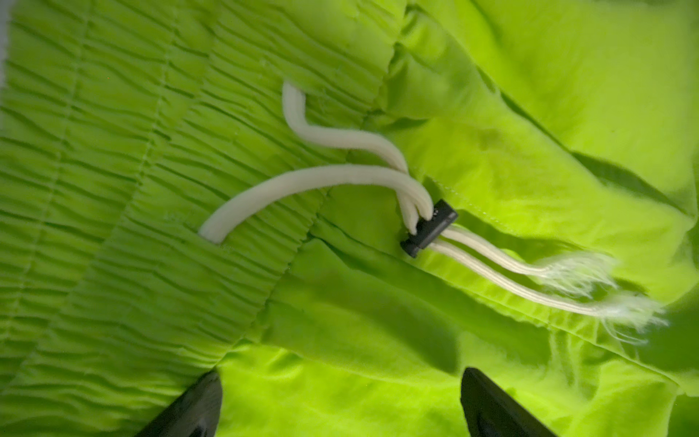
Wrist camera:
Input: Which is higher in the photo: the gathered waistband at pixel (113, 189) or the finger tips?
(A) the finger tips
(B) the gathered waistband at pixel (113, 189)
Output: B
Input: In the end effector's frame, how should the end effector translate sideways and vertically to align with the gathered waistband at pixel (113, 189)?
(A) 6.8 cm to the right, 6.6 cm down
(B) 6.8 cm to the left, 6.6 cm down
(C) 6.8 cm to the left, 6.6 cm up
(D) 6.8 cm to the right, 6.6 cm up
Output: C
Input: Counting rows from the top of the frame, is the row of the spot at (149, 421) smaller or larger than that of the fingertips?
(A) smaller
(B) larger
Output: B
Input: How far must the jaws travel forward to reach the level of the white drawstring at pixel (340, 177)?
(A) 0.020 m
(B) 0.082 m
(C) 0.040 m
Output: A
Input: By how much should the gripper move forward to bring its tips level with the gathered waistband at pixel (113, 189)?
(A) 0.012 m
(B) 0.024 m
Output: A
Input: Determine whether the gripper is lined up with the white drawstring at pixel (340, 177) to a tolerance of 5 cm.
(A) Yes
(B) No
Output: B
